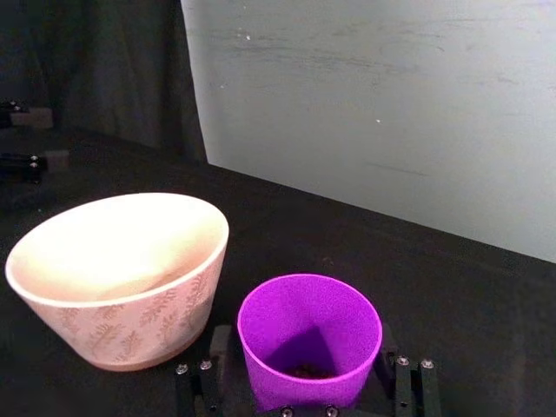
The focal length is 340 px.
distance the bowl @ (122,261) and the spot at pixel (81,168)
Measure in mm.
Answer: 345
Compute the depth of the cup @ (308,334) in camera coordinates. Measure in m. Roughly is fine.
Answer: 0.16
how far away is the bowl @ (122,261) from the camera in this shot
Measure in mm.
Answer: 280
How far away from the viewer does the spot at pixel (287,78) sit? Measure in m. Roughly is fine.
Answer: 0.75
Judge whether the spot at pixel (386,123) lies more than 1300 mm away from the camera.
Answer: no
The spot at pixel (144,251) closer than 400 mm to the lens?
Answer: yes
